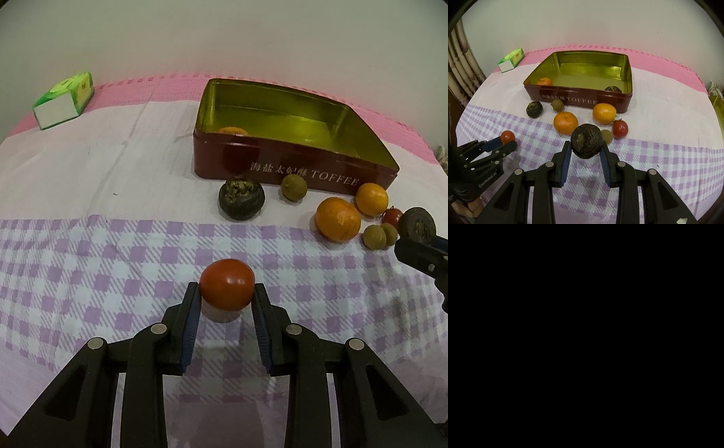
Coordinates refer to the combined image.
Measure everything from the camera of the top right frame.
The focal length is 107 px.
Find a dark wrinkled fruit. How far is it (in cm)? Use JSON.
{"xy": [587, 143], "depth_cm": 10.3}
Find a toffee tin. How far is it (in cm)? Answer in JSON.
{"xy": [579, 100], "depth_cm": 20.1}
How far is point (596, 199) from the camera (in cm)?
12.1
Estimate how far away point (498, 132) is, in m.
0.198
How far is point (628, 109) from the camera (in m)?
0.204
